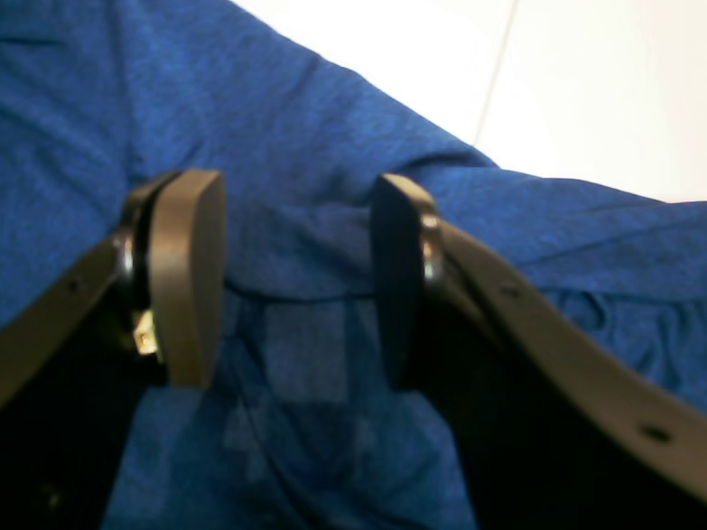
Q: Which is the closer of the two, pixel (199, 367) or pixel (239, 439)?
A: pixel (199, 367)
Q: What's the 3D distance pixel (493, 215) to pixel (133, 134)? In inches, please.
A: around 6.4 inches
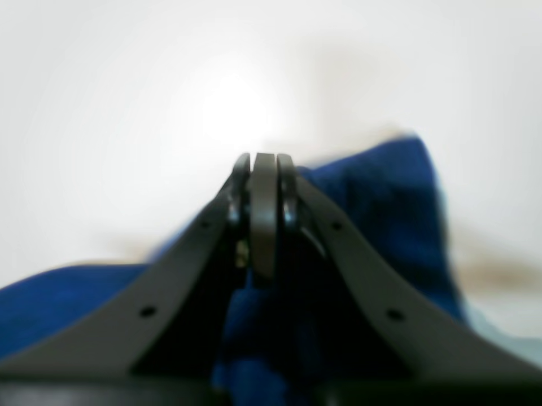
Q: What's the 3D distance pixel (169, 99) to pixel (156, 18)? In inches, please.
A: around 1.4 inches
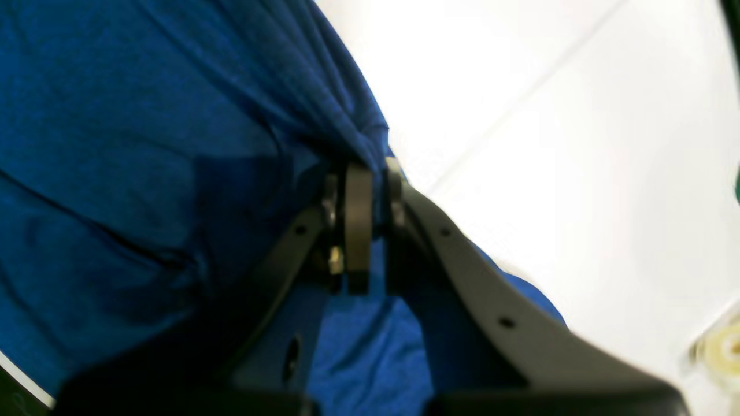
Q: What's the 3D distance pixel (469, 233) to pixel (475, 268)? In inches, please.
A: around 5.6 inches
